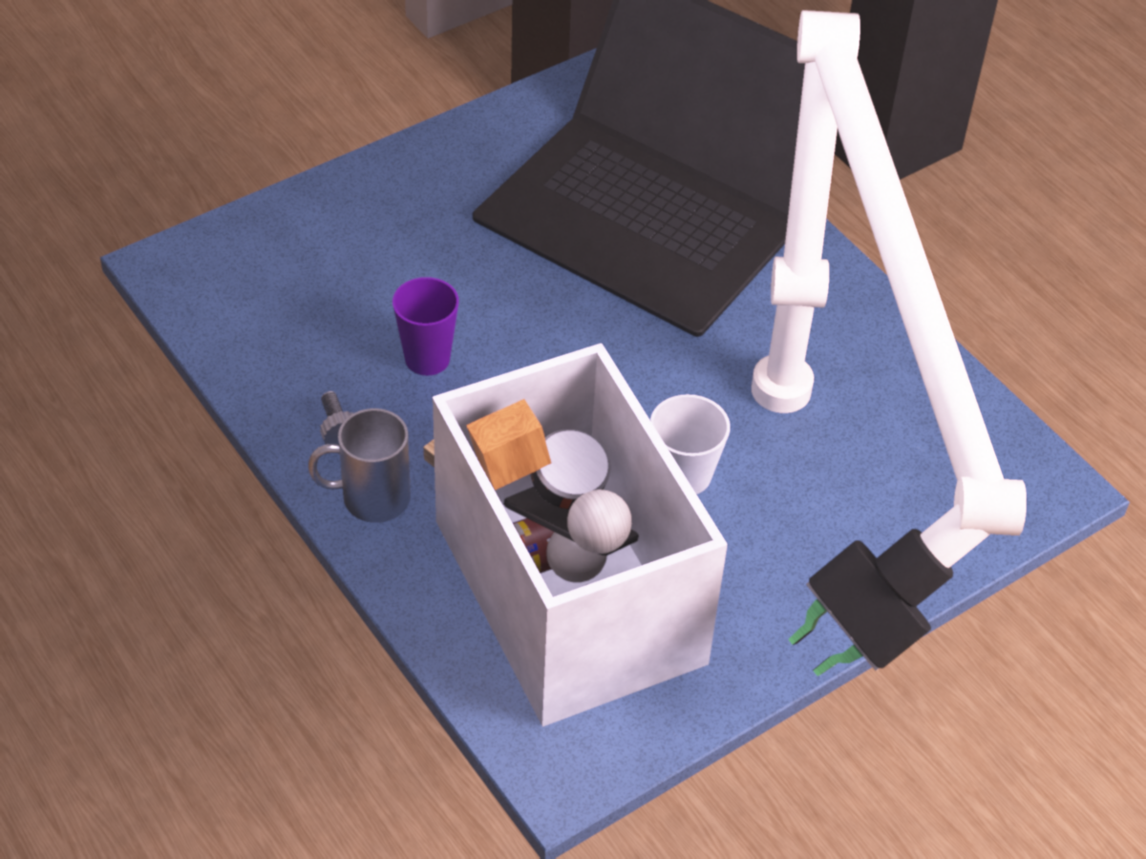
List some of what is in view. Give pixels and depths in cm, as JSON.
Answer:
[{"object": "ball", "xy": [573, 560], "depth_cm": 222.0}, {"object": "cup", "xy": [692, 435], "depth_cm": 241.8}]

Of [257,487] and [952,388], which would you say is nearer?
[952,388]

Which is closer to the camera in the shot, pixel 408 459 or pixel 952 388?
pixel 952 388

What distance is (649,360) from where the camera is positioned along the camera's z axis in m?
2.538

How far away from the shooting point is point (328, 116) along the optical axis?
391.0cm

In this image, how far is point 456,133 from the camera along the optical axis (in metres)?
2.793

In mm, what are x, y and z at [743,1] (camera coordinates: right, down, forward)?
(347, -873, 4178)

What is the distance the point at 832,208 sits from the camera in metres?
3.795

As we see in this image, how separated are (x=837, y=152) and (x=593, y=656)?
1.961 m

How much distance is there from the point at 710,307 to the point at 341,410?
0.490m

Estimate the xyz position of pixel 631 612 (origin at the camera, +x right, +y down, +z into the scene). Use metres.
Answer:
(0.060, 0.187, 2.100)

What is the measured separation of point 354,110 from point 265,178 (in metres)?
0.247

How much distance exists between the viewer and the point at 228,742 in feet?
9.913

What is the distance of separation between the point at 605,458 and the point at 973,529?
1.435ft

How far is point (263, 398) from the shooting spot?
2.476 m

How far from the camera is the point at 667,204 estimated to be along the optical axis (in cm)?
270.0

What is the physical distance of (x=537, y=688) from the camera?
2164 mm
